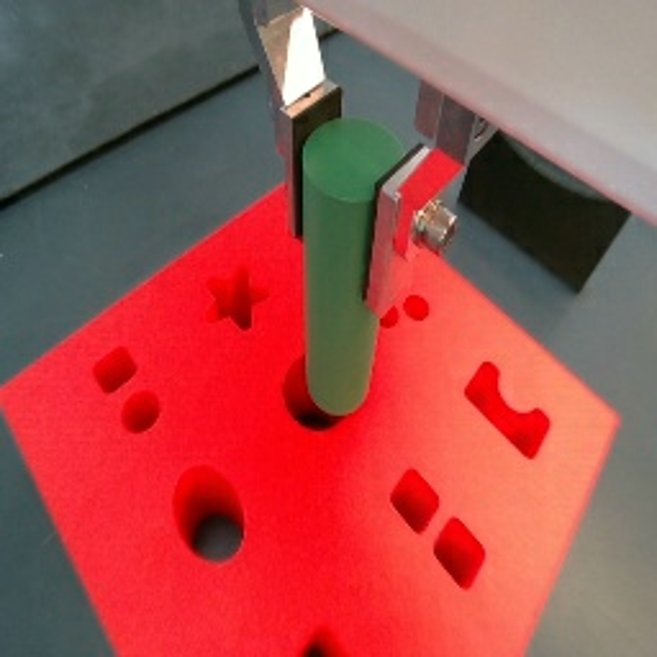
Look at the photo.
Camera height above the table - 0.227 m
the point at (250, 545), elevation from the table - 0.049 m
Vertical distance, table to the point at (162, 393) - 0.049 m
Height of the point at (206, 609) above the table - 0.049 m
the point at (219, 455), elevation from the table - 0.049 m
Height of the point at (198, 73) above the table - 0.018 m
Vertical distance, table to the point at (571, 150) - 0.193 m
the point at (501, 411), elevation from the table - 0.042 m
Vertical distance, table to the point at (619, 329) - 0.000 m
